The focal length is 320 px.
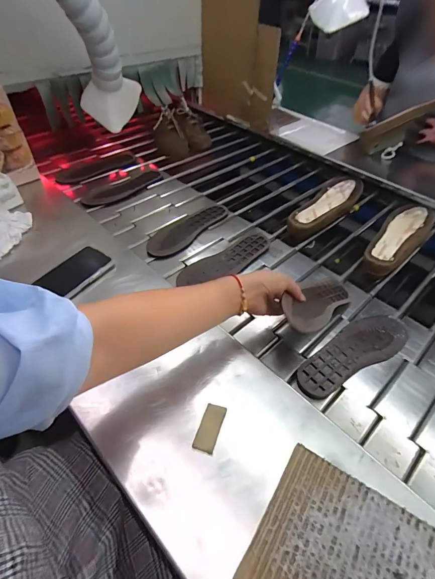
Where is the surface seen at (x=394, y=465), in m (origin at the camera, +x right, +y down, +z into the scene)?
(0.240, 0.240, 0.432)

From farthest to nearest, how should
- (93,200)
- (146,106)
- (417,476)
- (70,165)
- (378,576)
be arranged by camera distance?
(146,106) > (70,165) > (93,200) > (417,476) > (378,576)

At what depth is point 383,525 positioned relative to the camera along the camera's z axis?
349mm

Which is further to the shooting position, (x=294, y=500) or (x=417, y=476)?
(x=417, y=476)

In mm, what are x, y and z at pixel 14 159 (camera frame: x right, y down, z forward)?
(-494, -317, 773)

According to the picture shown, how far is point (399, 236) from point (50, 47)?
0.95m

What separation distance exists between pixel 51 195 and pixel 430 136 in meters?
1.16

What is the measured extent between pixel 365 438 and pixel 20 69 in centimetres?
113.6

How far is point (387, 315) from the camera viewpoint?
24.28 inches

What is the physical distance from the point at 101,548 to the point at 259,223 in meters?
0.71

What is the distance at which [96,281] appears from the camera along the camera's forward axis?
59.8 centimetres

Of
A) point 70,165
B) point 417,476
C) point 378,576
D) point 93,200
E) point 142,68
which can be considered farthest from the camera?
point 142,68

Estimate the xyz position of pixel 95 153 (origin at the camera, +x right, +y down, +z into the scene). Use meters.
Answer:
(-0.416, -0.466, 1.086)

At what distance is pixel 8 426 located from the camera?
10.40 inches

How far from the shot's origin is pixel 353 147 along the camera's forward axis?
115.2 centimetres

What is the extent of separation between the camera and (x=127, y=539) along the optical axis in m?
0.44

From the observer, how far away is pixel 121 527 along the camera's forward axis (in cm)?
44.5

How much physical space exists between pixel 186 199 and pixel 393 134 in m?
0.69

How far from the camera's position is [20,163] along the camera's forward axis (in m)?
0.79

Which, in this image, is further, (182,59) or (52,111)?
(182,59)

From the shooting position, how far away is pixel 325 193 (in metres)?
0.83

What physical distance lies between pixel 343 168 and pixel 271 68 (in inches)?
16.27

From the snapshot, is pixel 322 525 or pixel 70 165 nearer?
pixel 322 525
